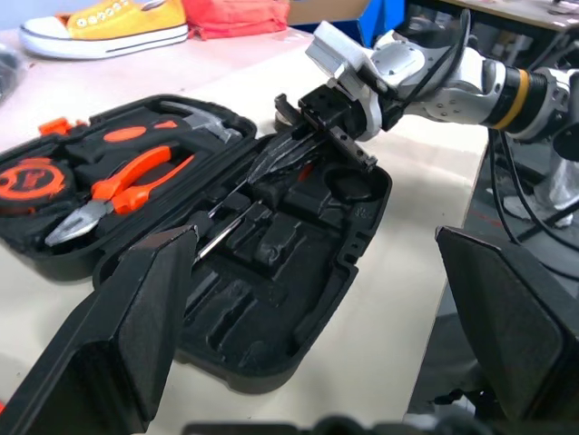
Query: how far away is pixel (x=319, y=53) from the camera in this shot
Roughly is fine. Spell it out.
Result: Twenty-eight centimetres.
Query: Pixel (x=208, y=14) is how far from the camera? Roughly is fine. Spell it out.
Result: Sixty-five centimetres.
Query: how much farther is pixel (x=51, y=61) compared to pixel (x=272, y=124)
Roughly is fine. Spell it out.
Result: Eight centimetres.
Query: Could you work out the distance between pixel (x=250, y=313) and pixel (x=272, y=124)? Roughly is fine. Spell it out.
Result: Twenty-six centimetres.
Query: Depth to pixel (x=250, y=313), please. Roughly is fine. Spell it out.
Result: Twenty-one centimetres.
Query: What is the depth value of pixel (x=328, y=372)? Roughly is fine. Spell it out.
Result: Twenty centimetres.
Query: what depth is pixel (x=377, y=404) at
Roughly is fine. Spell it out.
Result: Nineteen centimetres.
